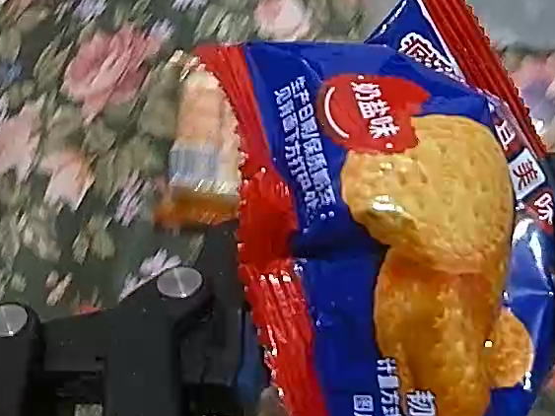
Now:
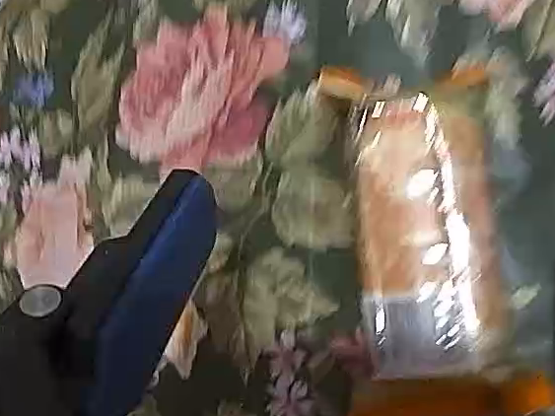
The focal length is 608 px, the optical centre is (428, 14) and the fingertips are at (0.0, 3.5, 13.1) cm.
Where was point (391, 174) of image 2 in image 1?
[198, 92]
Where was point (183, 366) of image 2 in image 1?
[75, 202]
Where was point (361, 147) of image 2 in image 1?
[185, 81]
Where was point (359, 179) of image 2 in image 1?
[182, 96]
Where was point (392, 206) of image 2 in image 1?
[196, 108]
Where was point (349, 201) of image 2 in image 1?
[176, 110]
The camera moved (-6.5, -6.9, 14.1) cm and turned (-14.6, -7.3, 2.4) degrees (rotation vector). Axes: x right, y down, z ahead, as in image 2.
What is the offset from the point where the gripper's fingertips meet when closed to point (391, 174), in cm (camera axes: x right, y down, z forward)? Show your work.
In image 1: (198, 92)
Lens distortion: large, but it mostly cancels out here
Corrected for the turn = (198, 92) rotated by (14.6, 7.3, -2.4) degrees = (284, -56)
Disparity in y = -56 - 174 = -230 px
Pixels from centre = -56 - 14 = -70 px
Depth = (focal length * move down - pixels from centre * move ahead) / disparity = (608 * (-6.9) - (-70) * 14.1) / (-230) = (-4195.2 - (-987)) / (-230) = -3208.2 / (-230) = 13.9 cm
Right of the camera = (x - centre x) * depth / focal length = (391 - 428) * 13.9 / 608 = -0.8 cm
Down from the camera = (y - centre y) * depth / focal length = (174 - 14) * 13.9 / 608 = 3.7 cm
Offset = (right, down, depth) - fingertips = (-0.8, 3.7, 13.9) - (0.0, 3.5, 13.1) = (-0.8, 0.2, 0.8) cm
Between the fingers? maybe
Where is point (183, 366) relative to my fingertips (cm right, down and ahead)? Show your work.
In image 1: (75, 202)
Lens distortion: large, but it mostly cancels out here
Corrected for the turn = (75, 202) rotated by (14.6, 7.3, -2.4) degrees = (189, 47)
Disparity in y = 47 - 366 = -319 px
Pixels from centre = 47 - 14 = 33 px
Depth = (focal length * move down - pixels from centre * move ahead) / disparity = (608 * (-6.9) - 33 * 14.1) / (-319) = (-4195.2 - 465.3) / (-319) = -4660.5 / (-319) = 14.6 cm
Right of the camera ≈ -7.2 cm
Down from the camera ≈ 10.4 cm
Offset = (right, down, depth) - fingertips = (-7.2, 10.4, 14.6) - (0.0, 3.5, 13.1) = (-7.2, 6.9, 1.5) cm
Between the fingers? no
